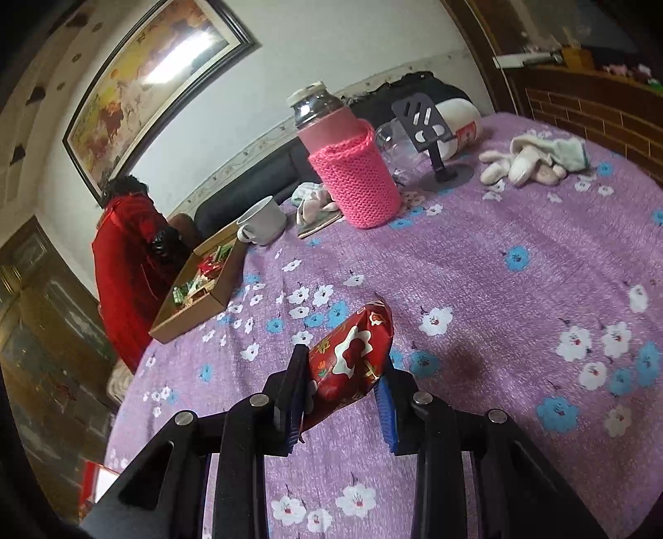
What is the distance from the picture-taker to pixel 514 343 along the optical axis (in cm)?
12.4

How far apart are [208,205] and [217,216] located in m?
0.133

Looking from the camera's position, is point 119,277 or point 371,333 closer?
point 371,333

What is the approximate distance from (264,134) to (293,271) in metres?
1.447

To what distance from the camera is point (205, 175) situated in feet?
4.877

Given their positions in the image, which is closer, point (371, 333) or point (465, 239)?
point (371, 333)

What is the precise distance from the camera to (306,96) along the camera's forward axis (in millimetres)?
213

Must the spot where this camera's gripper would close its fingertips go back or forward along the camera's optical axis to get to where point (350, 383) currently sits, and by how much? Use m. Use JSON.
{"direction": "back", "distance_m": 0.041}

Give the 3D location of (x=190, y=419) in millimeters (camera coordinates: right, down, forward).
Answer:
(-46, 42, 62)

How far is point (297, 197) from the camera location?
0.467 metres

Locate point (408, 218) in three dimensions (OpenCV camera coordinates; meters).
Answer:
(0.081, -0.077, 0.280)

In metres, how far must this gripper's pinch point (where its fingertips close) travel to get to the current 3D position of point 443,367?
0.065

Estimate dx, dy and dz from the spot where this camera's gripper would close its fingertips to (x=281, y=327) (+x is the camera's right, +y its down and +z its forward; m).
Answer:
(-0.058, 0.006, 0.119)

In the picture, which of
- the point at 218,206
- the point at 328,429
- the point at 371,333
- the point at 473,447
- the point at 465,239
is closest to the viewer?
the point at 473,447

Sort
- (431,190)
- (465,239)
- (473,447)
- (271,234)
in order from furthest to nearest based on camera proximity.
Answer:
(271,234)
(431,190)
(465,239)
(473,447)

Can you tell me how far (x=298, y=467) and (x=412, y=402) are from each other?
0.114 m

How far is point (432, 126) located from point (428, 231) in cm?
15.7

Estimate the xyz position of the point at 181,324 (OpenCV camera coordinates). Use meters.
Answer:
(-0.262, 0.065, 0.364)

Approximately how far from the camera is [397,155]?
15.69 inches

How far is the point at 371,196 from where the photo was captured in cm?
27.1

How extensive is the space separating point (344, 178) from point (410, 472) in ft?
0.871

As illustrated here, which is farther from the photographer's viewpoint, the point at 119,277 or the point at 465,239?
the point at 119,277

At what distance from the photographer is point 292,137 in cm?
136.1

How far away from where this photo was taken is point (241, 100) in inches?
46.69

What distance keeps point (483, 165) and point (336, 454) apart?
35.2cm

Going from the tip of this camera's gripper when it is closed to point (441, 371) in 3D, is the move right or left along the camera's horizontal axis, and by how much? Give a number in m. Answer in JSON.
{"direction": "right", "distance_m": 0.061}

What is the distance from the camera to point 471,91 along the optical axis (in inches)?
41.98
